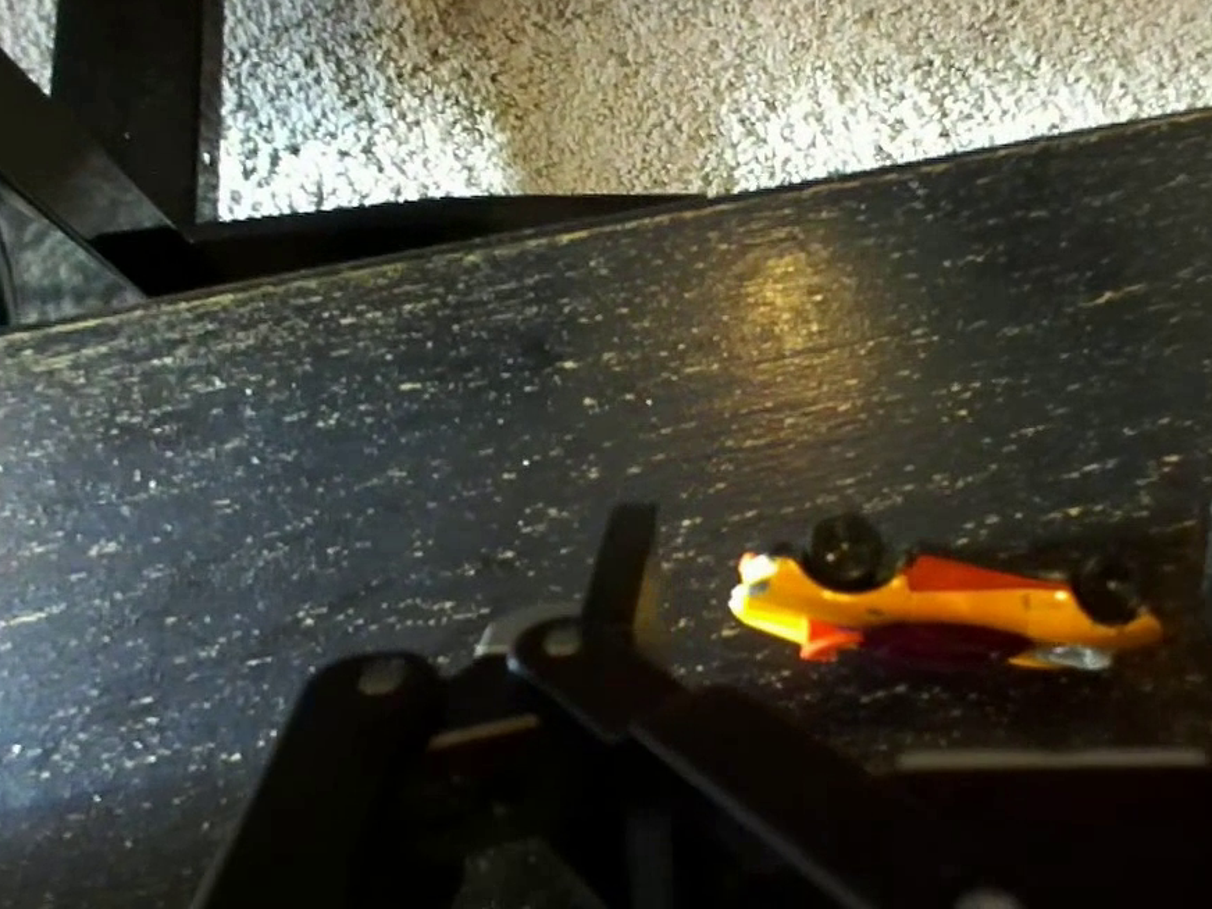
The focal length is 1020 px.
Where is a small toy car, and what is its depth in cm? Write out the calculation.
Location: (938, 612)
Opposite edges: (740, 583), (1140, 601)
Apparent size = √((1140 - 740)² + (601 - 583)²) = 400 px
True size ≈ 6.9 cm
Depth = focal length · true size / apparent size = 1020 · 6.9 / 400 = 17.6 cm
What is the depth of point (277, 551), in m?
0.192
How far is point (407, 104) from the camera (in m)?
0.689
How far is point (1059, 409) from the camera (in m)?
0.209
